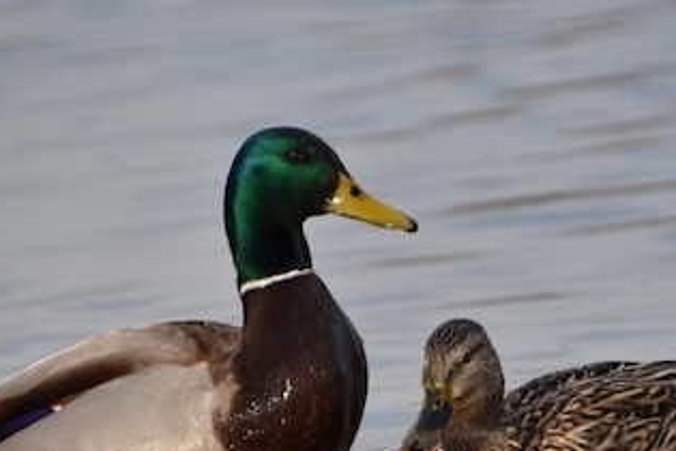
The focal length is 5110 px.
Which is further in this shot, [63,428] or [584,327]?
[584,327]

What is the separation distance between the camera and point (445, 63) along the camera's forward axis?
87.6ft

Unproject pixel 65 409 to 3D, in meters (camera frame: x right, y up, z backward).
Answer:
(-0.73, -0.49, -13.72)

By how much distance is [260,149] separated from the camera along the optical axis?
46.0 ft

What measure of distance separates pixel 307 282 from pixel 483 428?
2.73 meters

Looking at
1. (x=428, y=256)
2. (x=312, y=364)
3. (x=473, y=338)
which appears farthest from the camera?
(x=428, y=256)

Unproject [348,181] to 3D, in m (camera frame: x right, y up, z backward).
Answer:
(0.03, 0.12, -14.16)

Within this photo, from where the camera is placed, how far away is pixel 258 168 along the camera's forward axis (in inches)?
552

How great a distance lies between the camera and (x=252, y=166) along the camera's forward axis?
1401cm

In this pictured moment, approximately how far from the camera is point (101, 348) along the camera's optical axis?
539 inches

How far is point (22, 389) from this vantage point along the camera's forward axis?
13.8 metres

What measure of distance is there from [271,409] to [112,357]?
0.59 m

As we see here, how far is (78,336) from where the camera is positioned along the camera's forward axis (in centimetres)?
1853

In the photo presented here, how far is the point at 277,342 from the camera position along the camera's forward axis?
1346 cm

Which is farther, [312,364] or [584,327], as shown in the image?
[584,327]

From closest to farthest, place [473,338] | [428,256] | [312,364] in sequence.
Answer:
[312,364] → [473,338] → [428,256]

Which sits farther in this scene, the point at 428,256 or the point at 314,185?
the point at 428,256

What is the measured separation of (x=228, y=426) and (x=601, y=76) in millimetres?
12463

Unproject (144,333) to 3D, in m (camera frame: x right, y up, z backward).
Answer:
(-0.52, -0.29, -13.78)

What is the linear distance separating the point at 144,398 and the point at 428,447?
90.1 inches

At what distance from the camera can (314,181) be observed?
552 inches

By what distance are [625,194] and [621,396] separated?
4926mm

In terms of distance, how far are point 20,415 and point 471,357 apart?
2.82 m
